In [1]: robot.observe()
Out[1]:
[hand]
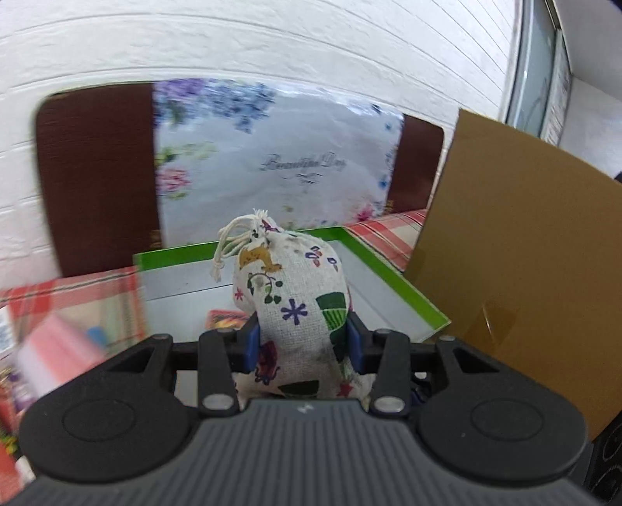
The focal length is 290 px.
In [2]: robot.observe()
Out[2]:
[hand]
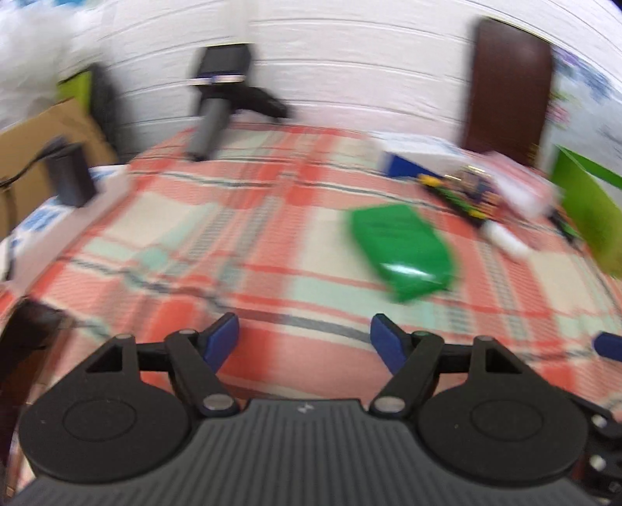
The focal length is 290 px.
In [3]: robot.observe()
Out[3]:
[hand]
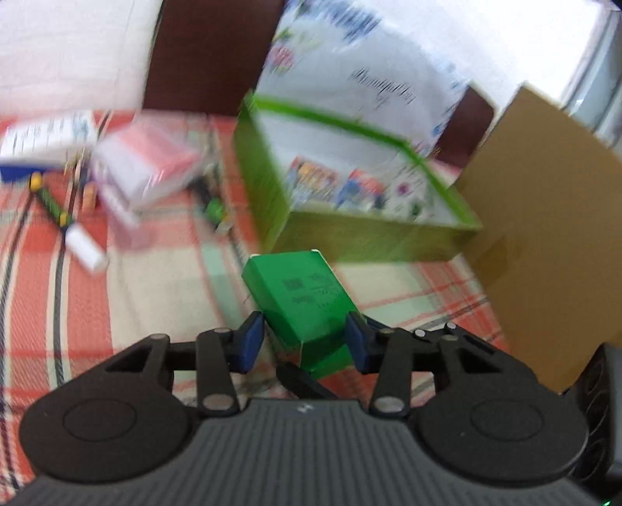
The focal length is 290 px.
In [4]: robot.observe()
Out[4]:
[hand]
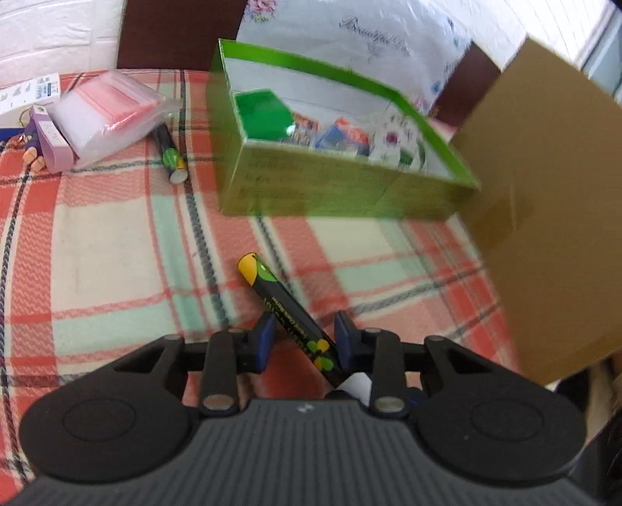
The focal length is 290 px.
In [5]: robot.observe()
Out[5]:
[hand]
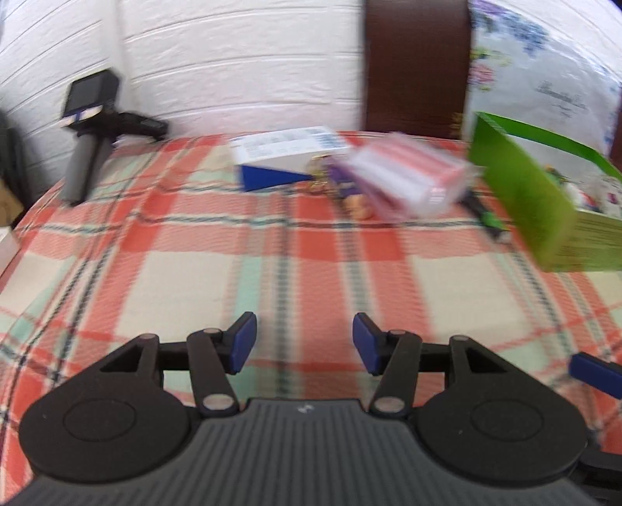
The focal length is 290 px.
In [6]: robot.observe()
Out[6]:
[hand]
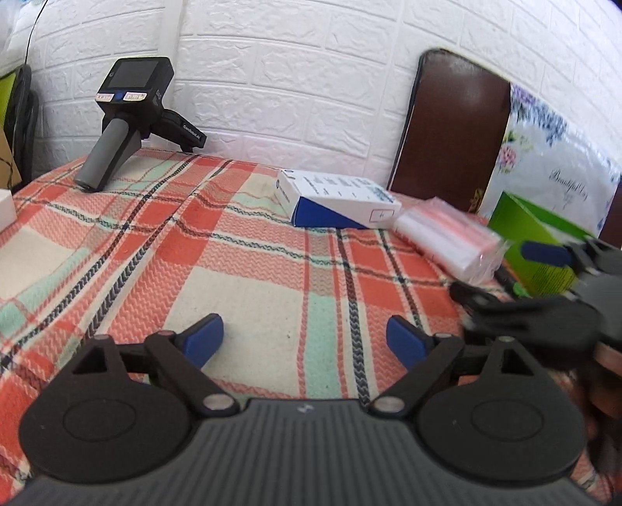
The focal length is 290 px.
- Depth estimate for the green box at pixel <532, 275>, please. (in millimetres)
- Roughly 246 mm
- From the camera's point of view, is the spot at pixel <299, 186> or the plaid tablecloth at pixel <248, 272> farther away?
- The spot at pixel <299, 186>
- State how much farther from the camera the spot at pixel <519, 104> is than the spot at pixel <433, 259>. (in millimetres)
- Roughly 87 mm
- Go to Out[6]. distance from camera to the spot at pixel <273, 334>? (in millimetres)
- Roughly 155 mm
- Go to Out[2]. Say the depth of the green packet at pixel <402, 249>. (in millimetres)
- Roughly 178 mm
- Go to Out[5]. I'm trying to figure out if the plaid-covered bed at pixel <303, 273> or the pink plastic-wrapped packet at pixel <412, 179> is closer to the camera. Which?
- The plaid-covered bed
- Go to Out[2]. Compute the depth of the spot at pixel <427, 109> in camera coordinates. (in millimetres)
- Roughly 415 mm
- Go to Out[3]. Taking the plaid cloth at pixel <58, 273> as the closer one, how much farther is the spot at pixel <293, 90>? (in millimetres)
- Roughly 266 mm
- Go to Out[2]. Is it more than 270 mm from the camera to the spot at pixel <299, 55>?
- Yep
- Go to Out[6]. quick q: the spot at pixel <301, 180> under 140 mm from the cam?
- Nope
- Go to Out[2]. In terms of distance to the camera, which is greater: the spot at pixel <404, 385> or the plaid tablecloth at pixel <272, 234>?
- The plaid tablecloth at pixel <272, 234>
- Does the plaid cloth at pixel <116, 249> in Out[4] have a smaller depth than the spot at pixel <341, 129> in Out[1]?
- Yep
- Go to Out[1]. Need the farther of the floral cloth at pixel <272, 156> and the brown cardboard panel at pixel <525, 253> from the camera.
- The floral cloth
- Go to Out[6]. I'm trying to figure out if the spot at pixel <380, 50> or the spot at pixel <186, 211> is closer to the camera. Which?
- The spot at pixel <186, 211>
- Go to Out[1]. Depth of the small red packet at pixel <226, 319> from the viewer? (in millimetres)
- Roughly 287 mm
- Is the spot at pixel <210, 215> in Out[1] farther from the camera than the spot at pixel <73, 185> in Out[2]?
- Yep
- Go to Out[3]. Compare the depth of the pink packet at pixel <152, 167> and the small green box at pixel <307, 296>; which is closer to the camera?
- The small green box
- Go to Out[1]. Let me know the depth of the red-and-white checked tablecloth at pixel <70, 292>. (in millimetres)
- Roughly 287 mm
